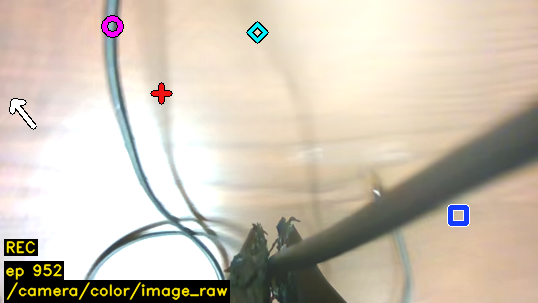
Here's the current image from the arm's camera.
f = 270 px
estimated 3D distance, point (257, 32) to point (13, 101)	12.6 centimetres
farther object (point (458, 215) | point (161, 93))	point (458, 215)
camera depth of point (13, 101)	13.3 centimetres
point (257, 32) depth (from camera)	14.4 centimetres
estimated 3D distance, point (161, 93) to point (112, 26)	3.7 centimetres
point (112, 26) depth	12.9 centimetres
